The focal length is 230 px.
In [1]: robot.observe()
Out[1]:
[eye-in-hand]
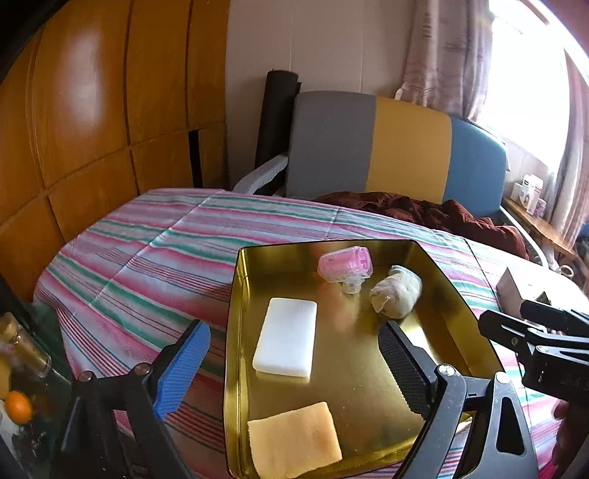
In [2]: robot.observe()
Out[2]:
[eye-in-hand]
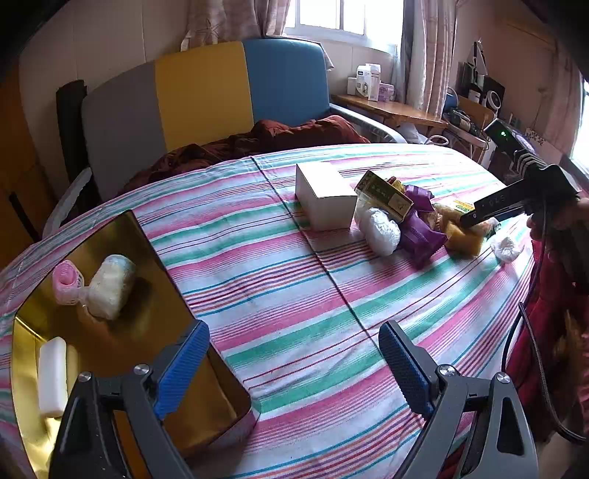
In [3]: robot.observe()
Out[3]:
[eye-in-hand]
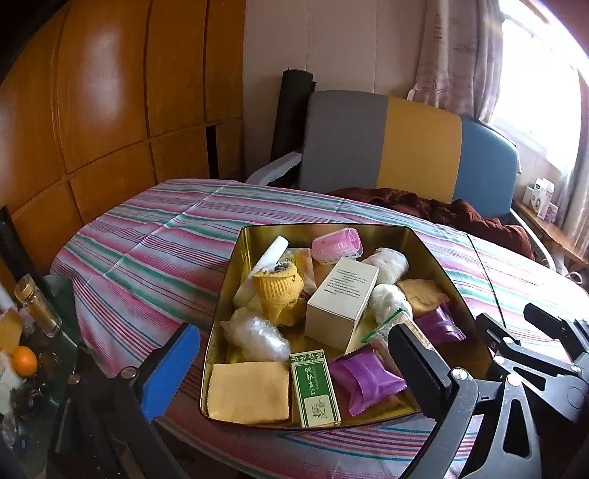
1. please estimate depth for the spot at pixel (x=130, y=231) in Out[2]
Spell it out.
Twenty-five centimetres
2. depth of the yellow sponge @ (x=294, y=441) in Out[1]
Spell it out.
Thirteen centimetres
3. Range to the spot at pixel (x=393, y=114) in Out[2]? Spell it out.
Eighty centimetres
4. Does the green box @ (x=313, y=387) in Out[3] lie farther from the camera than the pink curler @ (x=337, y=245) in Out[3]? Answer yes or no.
No
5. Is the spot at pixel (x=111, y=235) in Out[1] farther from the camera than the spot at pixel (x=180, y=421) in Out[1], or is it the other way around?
The spot at pixel (x=111, y=235) in Out[1]
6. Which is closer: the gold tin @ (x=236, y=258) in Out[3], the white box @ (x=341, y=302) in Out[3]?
The white box
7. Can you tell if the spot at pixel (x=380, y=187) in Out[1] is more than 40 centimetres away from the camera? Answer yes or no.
Yes
